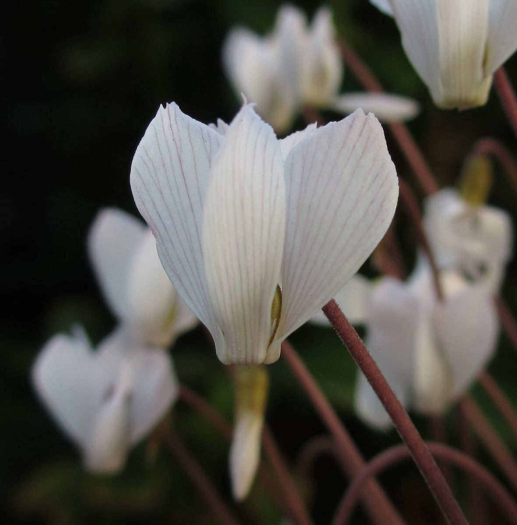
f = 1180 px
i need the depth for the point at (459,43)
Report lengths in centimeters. 11 cm
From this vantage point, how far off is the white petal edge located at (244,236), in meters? 0.09 m
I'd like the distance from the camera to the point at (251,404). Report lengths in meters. 0.13 m
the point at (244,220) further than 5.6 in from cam no
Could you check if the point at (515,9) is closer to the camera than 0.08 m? no
